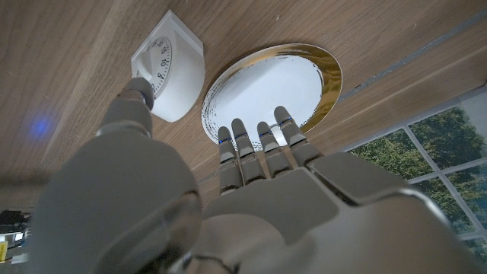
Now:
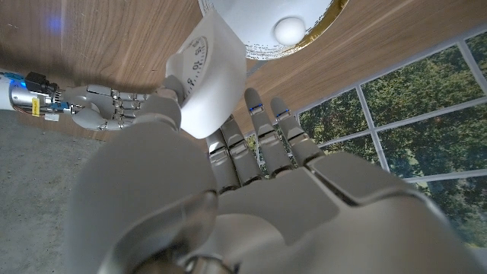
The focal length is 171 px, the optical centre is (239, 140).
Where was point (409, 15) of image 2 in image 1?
[369, 114]
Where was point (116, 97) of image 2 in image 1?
hidden
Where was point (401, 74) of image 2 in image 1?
[367, 148]
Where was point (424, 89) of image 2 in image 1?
[388, 162]
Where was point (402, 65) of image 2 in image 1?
[368, 141]
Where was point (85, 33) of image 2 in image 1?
[76, 146]
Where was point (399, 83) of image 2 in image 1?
[367, 156]
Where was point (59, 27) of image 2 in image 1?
[47, 144]
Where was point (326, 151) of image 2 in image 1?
hidden
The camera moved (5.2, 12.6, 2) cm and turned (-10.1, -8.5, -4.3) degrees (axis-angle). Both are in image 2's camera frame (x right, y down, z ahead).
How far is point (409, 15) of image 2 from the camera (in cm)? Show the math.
Same point in image 1: (369, 114)
Lens distortion: small, but non-square pixels can throw off triangulation
Depth by eye: about 34.0 cm
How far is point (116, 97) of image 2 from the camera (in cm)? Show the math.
Same point in image 1: hidden, so can't triangulate
Depth by eye: about 43.9 cm
